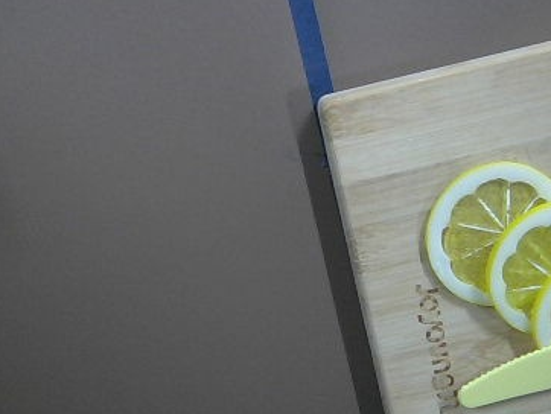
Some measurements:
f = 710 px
Estimate the distance from the camera to pixel (175, 41). Measure in centimetres. 29.8 cm
How far off is pixel (320, 376) from pixel (175, 41)? Measure in centimetres. 16.3 cm
Estimate how far from the lens pixel (320, 376) is. Measure in centimetres. 32.7 cm
How far off is pixel (40, 324) from whoever took this picture? Measure in centimetres. 32.2 cm
How far is pixel (531, 232) from me, looking through this camera? Measure in centimetres. 29.4 cm
